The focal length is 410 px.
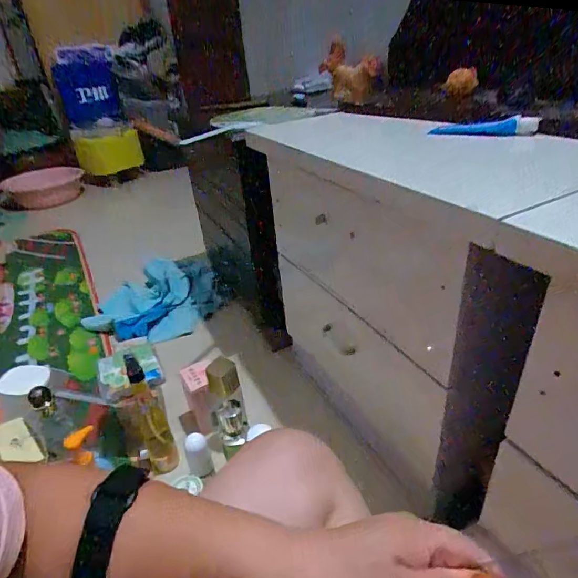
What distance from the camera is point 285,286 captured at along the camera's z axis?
89.9cm

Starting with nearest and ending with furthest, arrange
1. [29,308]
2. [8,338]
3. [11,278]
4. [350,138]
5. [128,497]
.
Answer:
[128,497], [350,138], [8,338], [29,308], [11,278]

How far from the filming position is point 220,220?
0.970 meters

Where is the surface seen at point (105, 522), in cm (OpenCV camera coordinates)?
(-11.8, 15.1, 26.5)

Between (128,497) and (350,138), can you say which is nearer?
(128,497)

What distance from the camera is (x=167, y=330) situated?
102.3 cm

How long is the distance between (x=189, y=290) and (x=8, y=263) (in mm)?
728

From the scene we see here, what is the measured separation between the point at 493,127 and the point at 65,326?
1.026m

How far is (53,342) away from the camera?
100.1 cm

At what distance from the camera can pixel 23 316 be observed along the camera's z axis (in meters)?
1.111

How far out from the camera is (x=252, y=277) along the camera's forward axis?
102.8cm

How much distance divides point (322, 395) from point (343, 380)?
59mm

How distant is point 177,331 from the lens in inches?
40.11

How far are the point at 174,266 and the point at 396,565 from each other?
964 mm

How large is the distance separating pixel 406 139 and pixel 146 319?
0.735 m

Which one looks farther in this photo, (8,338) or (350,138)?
(8,338)

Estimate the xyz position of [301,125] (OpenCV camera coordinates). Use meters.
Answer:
(0.020, -0.256, 0.642)

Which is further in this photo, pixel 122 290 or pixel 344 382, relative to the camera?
pixel 122 290

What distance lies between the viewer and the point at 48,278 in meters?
1.252

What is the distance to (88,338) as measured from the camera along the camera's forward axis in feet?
3.212

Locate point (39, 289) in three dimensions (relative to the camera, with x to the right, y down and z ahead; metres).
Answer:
(-0.748, 0.002, 1.230)

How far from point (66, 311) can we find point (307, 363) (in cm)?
68.4

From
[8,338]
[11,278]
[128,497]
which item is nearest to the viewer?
[128,497]
